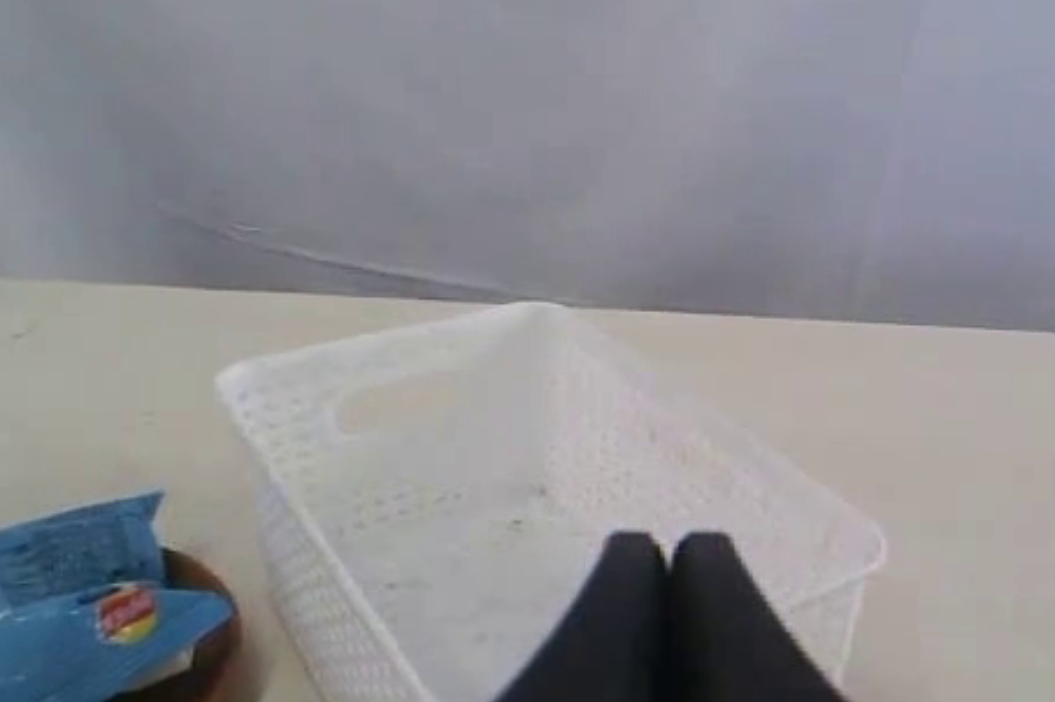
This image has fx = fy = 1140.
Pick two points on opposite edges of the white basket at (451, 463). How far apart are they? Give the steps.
Actual span ≈ 19.3 cm
Edges: (269, 584), (783, 462)
Apparent span = √((783 − 269)² + (584 − 462)²) = 528 px
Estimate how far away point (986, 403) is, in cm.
61.4
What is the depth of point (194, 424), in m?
0.57
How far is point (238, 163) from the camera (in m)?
0.94
